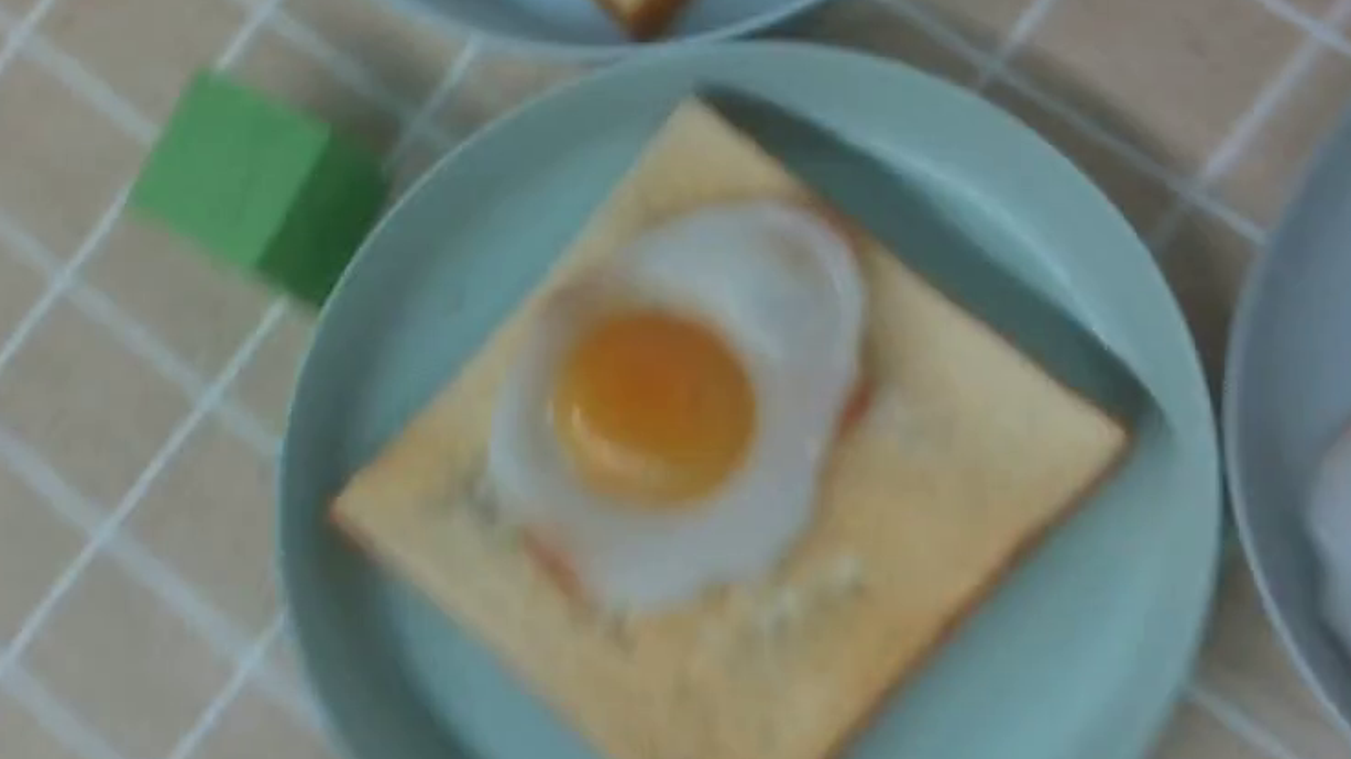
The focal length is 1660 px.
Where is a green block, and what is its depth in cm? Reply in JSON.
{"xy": [261, 184], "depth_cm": 34.2}
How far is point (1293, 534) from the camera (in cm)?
30.9
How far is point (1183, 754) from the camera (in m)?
0.318
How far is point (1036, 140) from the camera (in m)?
0.314
